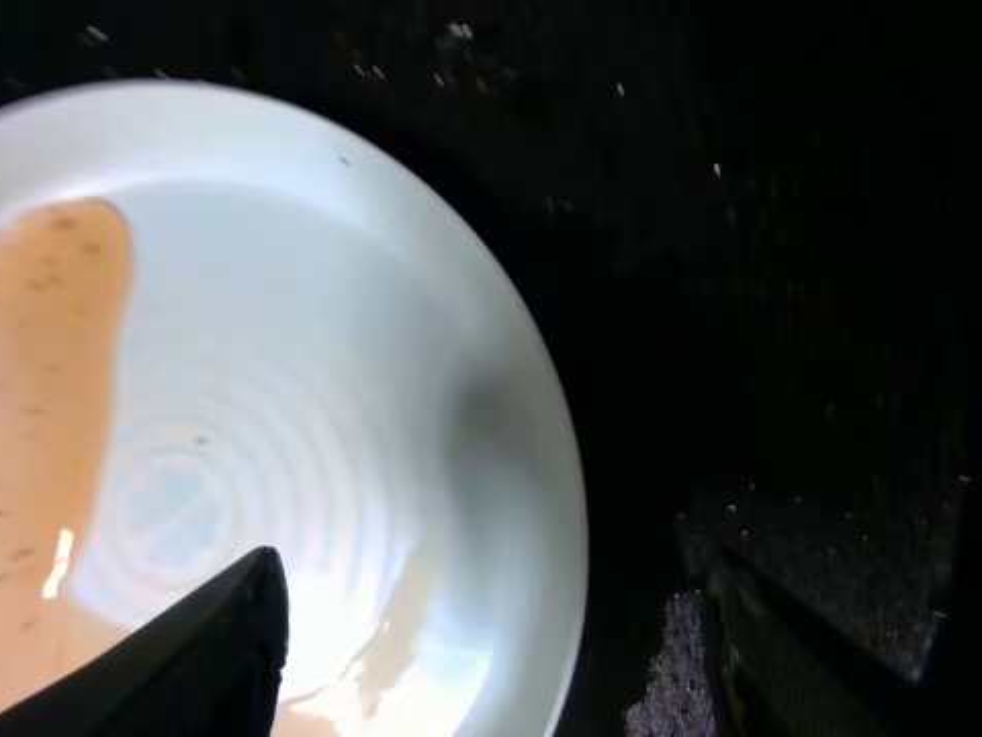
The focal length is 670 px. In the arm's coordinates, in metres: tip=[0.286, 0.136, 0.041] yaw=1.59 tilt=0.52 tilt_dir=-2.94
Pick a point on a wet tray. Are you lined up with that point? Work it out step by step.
Wet tray: pixel (821, 308)
Spot straight below the gripper: (511, 544)
Offset right in the picture ≈ 0.066 m
Offset up in the picture ≈ 0.051 m
Picture right, in the arm's axes = (cos(yaw), sin(yaw)) = (cos(1.59), sin(1.59)) = (-0.019, 1.000)
Picture up, in the arm's axes = (-sin(yaw), cos(yaw)) = (-1.000, -0.019)
Move = offset right × picture right + offset up × picture up = 0.066 × (-0.019, 1.000) + 0.051 × (-1.000, -0.019) = (-0.052, 0.065) m
Goal = tip + move = (0.286, 0.136) + (-0.052, 0.065) = (0.234, 0.201) m
Distance to move = √((-0.052)² + 0.065²) = 0.083 m
Lined up (within 0.02 m)? 0.083 ≥ 0.02, so no
